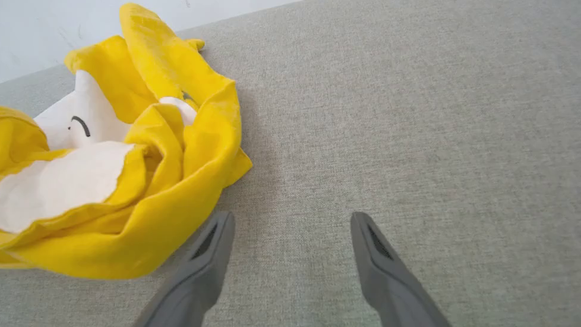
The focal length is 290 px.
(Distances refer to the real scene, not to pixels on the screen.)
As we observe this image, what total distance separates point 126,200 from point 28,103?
32.1cm

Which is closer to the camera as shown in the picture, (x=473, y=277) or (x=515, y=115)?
(x=473, y=277)

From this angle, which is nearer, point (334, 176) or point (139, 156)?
point (139, 156)

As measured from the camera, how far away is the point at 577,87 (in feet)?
0.540

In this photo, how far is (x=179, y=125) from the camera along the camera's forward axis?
0.528ft

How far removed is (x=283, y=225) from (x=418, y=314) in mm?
86

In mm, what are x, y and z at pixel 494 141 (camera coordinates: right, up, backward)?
(106, 12, -152)

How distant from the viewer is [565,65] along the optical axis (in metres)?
0.179

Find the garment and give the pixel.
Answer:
(176,88)

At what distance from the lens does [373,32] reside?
0.816 feet

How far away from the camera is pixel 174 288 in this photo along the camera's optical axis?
2.78 inches

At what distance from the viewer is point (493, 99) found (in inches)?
6.70

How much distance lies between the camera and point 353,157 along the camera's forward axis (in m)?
0.163

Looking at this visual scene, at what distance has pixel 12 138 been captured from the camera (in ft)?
0.494

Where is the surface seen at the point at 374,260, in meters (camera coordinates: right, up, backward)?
(0.024, -0.028, -0.084)

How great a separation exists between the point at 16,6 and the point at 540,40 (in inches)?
30.18

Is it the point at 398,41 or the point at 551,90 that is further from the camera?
the point at 398,41

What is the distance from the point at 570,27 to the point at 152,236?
299mm
